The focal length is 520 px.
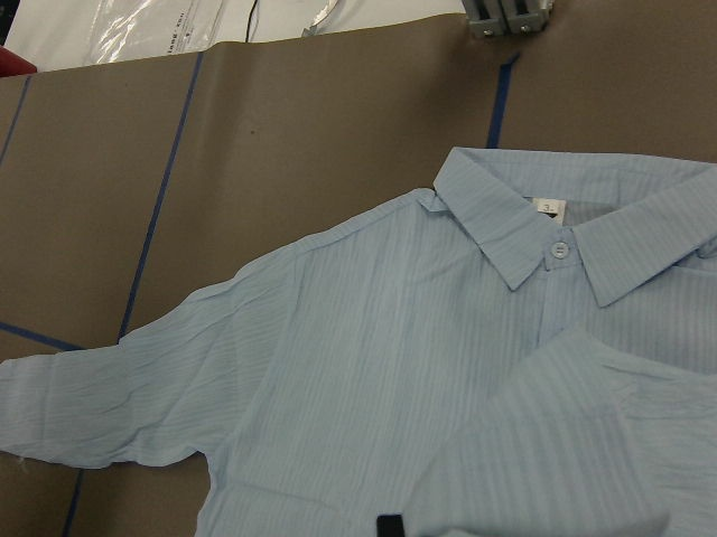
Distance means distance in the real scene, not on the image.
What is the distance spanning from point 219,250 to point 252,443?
20.8 centimetres

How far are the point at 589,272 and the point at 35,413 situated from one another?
0.641m

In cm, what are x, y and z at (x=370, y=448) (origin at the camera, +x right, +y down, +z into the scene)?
(0.9, 15.1, 43.0)

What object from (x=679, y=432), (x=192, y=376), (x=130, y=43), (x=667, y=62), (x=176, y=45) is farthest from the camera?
(x=130, y=43)

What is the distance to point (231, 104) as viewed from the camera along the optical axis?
0.614 metres

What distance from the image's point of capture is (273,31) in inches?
25.37

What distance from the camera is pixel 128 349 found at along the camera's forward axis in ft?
1.933

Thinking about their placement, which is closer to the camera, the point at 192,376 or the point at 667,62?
the point at 667,62

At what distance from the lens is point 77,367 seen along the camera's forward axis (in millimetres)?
616

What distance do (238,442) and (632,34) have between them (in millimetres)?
494

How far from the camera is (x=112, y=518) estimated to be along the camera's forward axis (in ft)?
1.772

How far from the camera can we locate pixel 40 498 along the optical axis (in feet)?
1.966

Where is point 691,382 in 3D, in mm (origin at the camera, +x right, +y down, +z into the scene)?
(219, 76, 340)

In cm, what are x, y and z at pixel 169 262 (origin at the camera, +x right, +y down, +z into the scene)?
(-21.9, -0.5, 59.6)

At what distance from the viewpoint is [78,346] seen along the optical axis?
0.634 m

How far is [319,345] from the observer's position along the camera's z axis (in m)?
0.479

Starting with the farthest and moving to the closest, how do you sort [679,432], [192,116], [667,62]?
[192,116]
[667,62]
[679,432]

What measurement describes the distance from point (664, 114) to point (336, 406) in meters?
0.352

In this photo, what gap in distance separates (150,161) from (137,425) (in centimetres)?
32.2

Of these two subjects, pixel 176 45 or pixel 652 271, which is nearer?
pixel 652 271

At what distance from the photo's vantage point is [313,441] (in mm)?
457

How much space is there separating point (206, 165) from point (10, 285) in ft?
1.217

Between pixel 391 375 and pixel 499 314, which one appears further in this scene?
pixel 391 375
